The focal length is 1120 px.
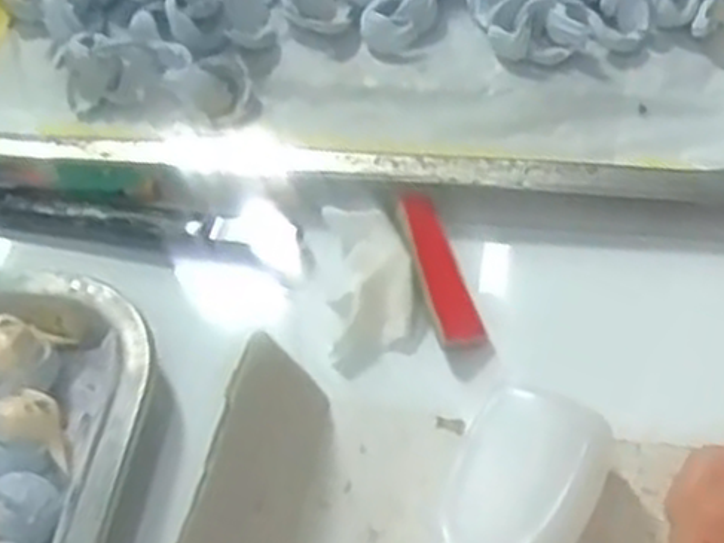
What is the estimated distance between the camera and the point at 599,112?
1.383 ft

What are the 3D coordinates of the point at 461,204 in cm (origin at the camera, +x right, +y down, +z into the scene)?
(3.6, -2.4, 39.9)

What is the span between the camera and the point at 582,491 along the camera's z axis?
314 millimetres

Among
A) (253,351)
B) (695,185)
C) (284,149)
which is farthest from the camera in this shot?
(284,149)

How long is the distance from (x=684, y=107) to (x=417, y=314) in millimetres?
135

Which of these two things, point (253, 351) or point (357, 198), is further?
point (357, 198)

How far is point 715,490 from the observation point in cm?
25.4

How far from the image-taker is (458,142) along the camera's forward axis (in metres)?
0.42

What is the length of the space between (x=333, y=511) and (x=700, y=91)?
212 mm

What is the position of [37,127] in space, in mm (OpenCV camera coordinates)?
(-123, -56, 451)

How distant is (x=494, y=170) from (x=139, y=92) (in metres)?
0.15

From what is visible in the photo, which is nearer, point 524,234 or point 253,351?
point 253,351

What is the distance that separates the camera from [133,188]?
430 millimetres

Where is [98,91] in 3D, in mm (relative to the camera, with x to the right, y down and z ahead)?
(-101, -70, 454)

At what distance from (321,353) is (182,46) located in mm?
147

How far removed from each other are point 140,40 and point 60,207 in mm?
75

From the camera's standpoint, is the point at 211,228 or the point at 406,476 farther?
the point at 211,228

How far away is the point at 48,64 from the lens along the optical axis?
0.46 m

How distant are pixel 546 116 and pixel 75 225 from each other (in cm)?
17.9

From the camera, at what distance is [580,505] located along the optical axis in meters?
0.31

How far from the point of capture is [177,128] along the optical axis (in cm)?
44.0

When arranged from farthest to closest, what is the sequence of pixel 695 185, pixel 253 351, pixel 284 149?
pixel 284 149, pixel 695 185, pixel 253 351

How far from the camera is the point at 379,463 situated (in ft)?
1.16
